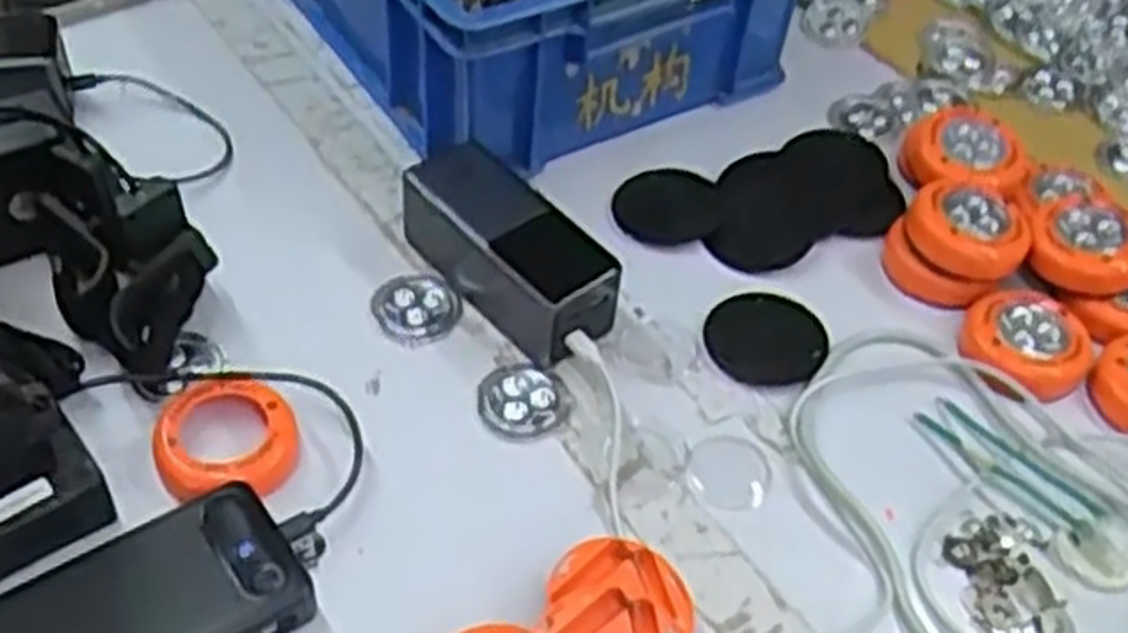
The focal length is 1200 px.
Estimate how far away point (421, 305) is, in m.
0.65
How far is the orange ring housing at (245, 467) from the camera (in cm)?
57.0
